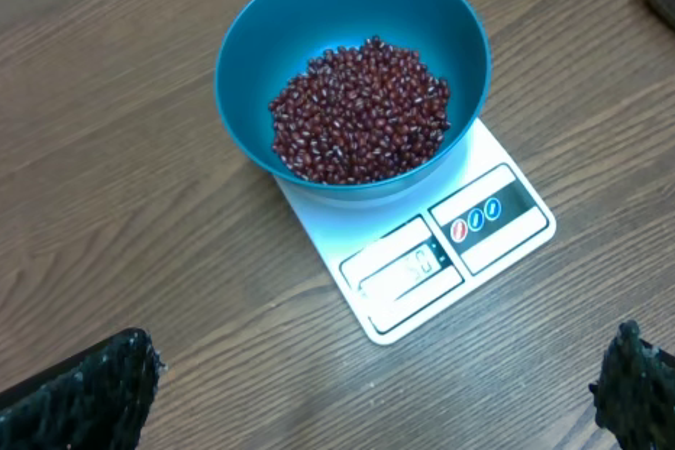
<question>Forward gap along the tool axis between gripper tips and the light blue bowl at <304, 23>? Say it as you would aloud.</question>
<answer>Twenty-nine centimetres</answer>
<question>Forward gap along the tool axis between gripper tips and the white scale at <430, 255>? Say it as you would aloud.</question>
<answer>Twenty centimetres</answer>
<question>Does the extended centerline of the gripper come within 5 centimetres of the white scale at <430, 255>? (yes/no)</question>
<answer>No</answer>
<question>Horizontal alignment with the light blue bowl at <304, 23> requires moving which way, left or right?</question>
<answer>Left</answer>
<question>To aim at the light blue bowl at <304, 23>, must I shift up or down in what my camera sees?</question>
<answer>Up</answer>
